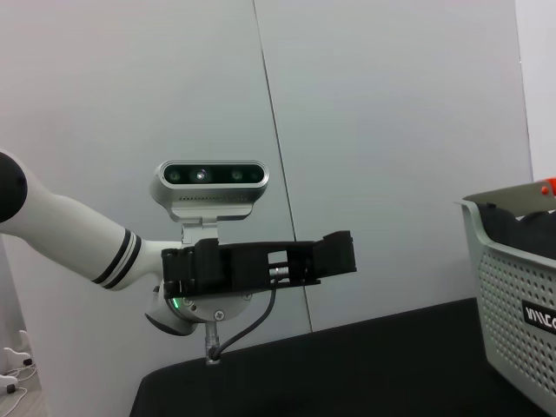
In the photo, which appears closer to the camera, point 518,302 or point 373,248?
point 518,302

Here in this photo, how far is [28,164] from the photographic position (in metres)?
0.736

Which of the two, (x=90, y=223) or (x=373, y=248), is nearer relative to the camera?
(x=90, y=223)

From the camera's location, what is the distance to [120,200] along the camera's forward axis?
0.761 m

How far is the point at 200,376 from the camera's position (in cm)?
73.0

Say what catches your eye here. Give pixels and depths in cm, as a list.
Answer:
- box [512, 294]: 52.7 cm

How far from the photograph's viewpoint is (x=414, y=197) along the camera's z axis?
829 millimetres

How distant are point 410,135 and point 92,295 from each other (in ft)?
1.752

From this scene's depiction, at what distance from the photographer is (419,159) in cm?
82.3

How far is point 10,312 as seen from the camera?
3.657 m

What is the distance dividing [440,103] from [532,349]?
17.01 inches

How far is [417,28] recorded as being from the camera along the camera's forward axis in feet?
2.618

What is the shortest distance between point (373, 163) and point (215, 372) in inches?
15.19

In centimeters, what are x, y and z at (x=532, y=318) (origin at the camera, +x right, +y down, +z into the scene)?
(23.0, 10.0, 49.0)

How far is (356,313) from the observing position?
0.832m

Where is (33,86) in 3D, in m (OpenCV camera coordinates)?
(-0.342, -0.169, 0.727)

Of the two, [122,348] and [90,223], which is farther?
[122,348]

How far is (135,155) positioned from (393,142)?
387mm
